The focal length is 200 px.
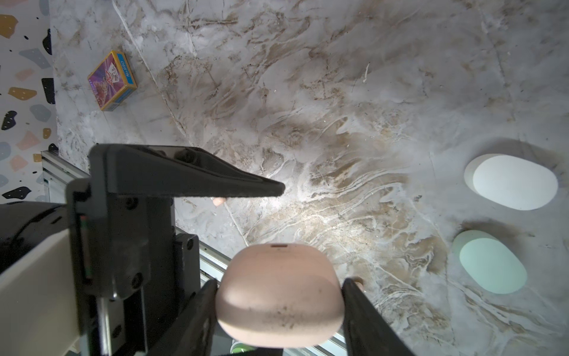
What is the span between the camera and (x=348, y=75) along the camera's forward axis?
23.0 centimetres

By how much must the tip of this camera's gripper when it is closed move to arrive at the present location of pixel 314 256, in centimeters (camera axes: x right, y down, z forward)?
(1.7, -1.5, 0.1)

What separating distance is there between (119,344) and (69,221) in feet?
0.22

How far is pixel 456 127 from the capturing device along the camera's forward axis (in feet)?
0.67

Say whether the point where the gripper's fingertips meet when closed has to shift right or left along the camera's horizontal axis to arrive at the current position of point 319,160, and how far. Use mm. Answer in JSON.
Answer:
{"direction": "right", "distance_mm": 52}

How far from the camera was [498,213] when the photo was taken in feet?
0.67

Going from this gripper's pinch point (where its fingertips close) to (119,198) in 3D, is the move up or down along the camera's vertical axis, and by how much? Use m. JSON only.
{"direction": "up", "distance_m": 0.041}

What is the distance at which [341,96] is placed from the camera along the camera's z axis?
0.776ft

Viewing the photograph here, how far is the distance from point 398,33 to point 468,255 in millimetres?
225

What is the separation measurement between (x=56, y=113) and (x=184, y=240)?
0.64 meters

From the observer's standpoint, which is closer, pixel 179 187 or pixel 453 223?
pixel 179 187

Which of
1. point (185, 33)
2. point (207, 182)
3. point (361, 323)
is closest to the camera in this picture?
point (361, 323)

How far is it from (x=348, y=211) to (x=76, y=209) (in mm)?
249

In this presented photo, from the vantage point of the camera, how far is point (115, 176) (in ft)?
0.28

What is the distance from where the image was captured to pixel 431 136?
213 mm

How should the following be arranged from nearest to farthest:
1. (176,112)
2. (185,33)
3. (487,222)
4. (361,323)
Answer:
(361,323) < (487,222) < (185,33) < (176,112)

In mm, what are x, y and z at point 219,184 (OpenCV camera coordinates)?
(-30, 4, 99)

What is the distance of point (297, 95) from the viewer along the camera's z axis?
0.835 ft

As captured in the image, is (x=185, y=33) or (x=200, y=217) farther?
(x=200, y=217)

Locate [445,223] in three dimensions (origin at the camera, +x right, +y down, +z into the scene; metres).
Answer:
(0.186, 0.050, 0.223)

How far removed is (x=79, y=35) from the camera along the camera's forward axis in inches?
14.84

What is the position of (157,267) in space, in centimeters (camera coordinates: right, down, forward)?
(-7.8, 5.4, 12.6)

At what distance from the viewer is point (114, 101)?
14.05 inches

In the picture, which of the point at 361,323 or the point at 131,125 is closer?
the point at 361,323

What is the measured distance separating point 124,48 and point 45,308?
0.40 meters

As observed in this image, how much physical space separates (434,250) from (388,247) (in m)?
0.05

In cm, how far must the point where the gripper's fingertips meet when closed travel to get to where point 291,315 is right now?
1.4
